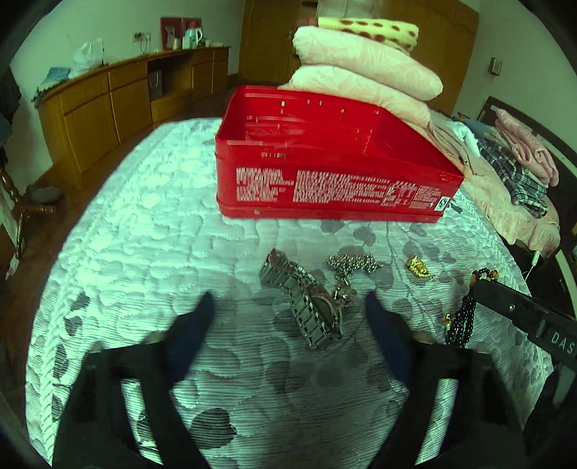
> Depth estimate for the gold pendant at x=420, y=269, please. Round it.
17 cm
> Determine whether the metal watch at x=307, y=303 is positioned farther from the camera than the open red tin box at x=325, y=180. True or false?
false
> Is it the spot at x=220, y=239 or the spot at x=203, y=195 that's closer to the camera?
the spot at x=220, y=239
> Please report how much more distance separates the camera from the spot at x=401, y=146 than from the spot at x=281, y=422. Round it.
20 cm
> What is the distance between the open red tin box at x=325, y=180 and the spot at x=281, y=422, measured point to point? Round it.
16 cm
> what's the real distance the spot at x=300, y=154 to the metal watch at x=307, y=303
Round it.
10 cm
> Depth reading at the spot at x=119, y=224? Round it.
16 cm
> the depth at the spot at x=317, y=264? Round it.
16 cm
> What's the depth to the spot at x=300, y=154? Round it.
14 cm
